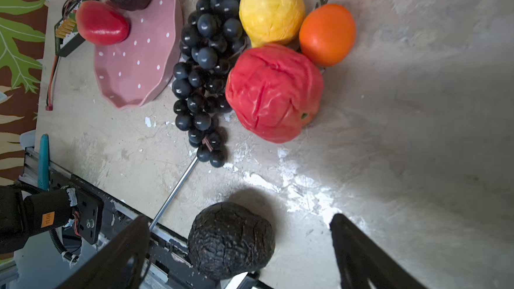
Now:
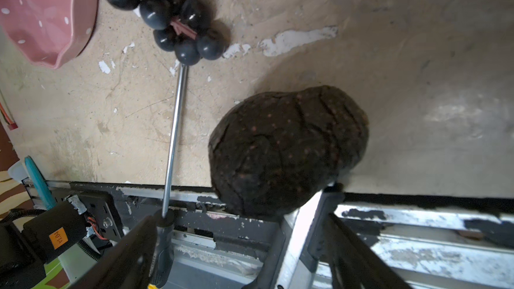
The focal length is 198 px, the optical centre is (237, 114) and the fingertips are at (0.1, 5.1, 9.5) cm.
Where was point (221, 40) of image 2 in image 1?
[224, 160]
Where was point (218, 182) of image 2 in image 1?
[192, 247]
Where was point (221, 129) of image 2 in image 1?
[204, 219]
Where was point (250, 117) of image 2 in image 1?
[220, 222]
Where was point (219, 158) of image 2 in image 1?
[197, 236]
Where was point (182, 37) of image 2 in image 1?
[204, 146]
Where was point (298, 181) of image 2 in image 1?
[227, 266]
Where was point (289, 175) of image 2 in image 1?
[225, 261]
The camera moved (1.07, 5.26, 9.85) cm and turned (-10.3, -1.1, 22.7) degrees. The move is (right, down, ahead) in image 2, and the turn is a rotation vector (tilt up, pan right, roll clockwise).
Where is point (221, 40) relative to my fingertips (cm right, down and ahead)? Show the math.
Match in image 1: (224, 160)
Lens distortion: small, but non-square pixels can throw off triangulation
Depth by eye ≈ 12.2 cm
Right of the camera ≈ -1.0 cm
Down from the camera ≈ -4.3 cm
Offset = (right, down, depth) - fingertips = (-1.0, -4.3, 12.2) - (0.1, 5.1, 9.5) = (-1.1, -9.4, 2.7) cm
Would the fingertips close on that exact spot? no
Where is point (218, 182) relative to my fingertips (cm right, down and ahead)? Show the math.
Match in image 1: (192, 247)
Lens distortion: small, but non-square pixels can throw off triangulation
Depth by eye ≈ 9.0 cm
Right of the camera ≈ -0.8 cm
Down from the camera ≈ 2.9 cm
Offset = (right, down, depth) - fingertips = (-0.8, 2.9, 9.0) - (0.1, 5.1, 9.5) = (-0.9, -2.2, -0.5) cm
Would the fingertips close on that exact spot? no
